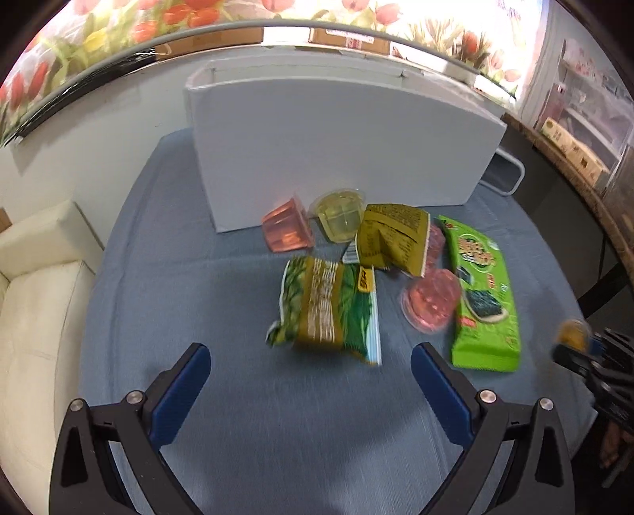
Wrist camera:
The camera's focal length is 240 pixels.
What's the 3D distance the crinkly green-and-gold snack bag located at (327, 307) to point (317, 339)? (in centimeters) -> 2.1
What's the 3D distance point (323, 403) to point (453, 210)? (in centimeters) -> 24.4
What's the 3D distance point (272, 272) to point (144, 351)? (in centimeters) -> 10.8
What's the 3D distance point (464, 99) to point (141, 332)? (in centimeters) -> 39.3
